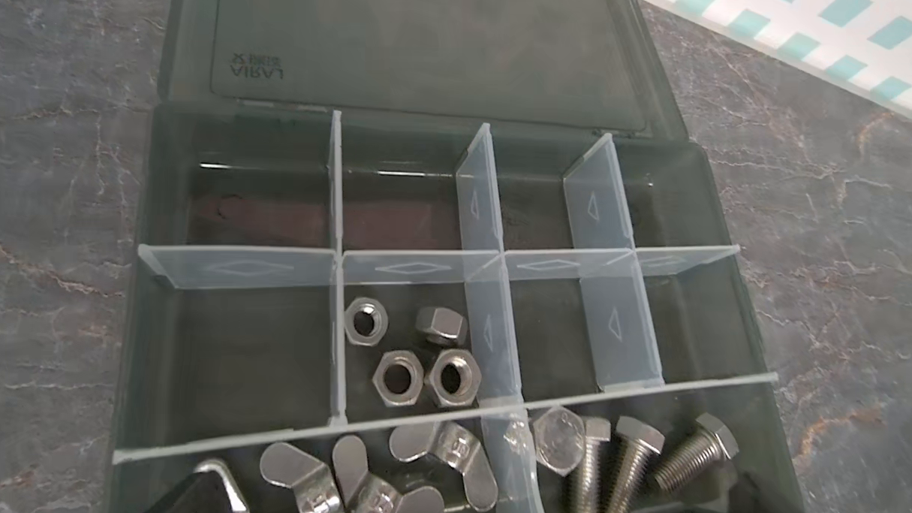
(1) If the robot turned its wrist camera as little as possible so that the organizer box @ (745, 329) just slipped out of view, would it turn right or left?
Solution: Left
(2) Would pulling the organizer box @ (745, 329) to the right bring it closer to the centre of the photo?
Solution: No
(3) Someone ordered these by distance from the lens, farthest first: the wing nuts @ (365, 485), then the lid @ (404, 1). Is that correct or wrong?
Solution: Wrong
